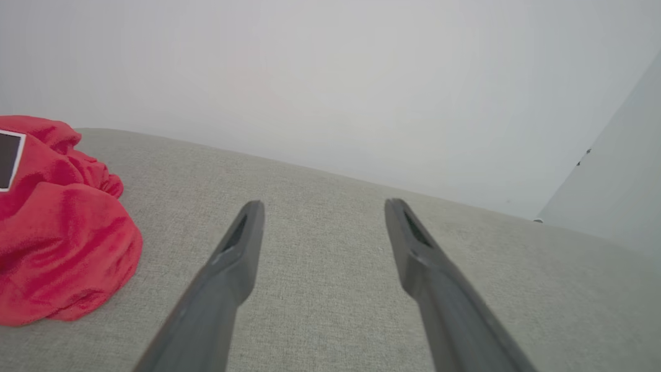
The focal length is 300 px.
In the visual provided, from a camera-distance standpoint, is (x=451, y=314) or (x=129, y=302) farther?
(x=129, y=302)

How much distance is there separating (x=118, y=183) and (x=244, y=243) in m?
0.30

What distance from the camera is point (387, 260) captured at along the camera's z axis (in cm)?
32.5

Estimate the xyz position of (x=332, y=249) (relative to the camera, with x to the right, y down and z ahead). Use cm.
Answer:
(0.2, 6.5, 31.7)

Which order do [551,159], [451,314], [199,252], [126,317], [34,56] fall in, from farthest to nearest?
[551,159]
[34,56]
[199,252]
[126,317]
[451,314]

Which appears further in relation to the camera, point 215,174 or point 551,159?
point 551,159

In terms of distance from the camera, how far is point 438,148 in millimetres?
649

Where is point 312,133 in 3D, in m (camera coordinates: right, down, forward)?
(-0.036, -0.103, 0.598)

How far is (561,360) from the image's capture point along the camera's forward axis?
27.9 cm

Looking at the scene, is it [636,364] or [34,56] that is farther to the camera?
[34,56]

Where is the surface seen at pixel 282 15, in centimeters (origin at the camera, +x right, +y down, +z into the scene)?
(-7.9, -28.1, 48.2)

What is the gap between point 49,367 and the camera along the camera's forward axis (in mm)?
178

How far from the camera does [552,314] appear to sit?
325 mm

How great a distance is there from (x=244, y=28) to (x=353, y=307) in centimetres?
45.5

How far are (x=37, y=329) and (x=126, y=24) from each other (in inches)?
18.32

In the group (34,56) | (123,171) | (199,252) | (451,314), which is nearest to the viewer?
(451,314)

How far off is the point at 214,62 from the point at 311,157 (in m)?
0.25

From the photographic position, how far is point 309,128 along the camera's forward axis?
0.59 meters

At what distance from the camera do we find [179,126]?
55.8 cm

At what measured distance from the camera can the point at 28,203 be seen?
0.630 ft

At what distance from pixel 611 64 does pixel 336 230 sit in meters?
0.68

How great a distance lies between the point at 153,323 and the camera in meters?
0.21

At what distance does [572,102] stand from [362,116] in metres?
0.45
